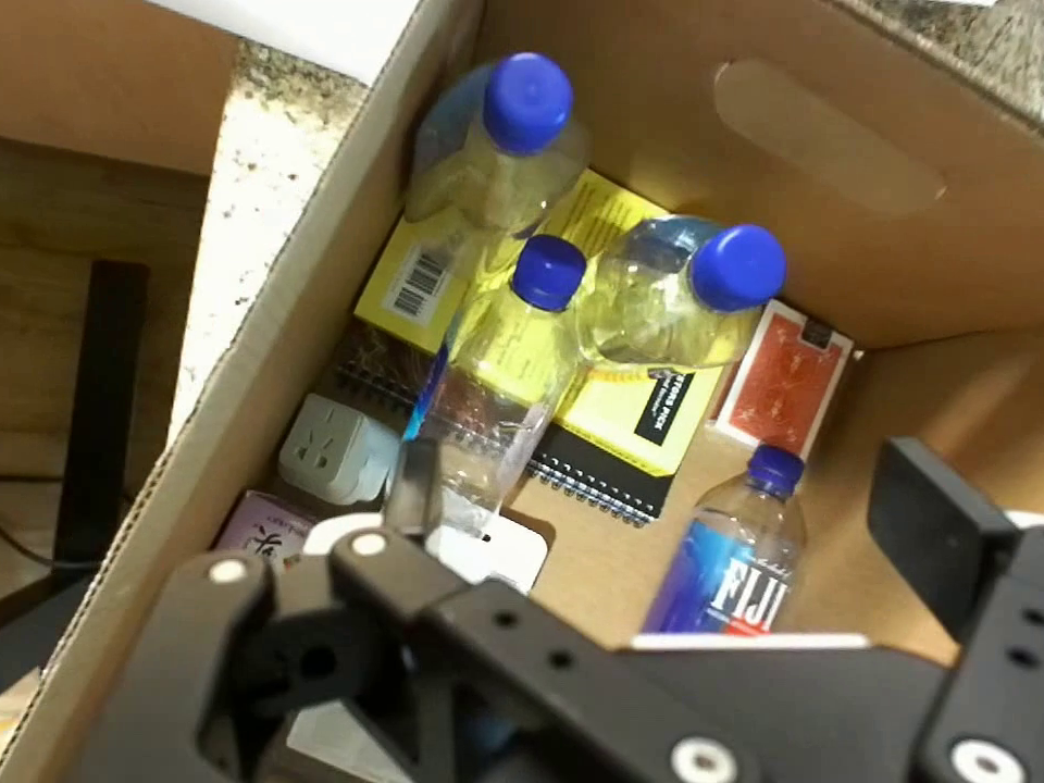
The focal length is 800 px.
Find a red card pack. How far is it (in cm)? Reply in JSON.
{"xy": [785, 382], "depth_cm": 50.0}
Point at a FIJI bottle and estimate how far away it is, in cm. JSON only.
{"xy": [731, 555], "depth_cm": 45.7}
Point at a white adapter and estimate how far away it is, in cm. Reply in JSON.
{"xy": [334, 448], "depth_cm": 42.4}
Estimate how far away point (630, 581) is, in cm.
49.0
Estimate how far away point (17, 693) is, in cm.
119.1
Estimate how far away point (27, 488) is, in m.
1.215
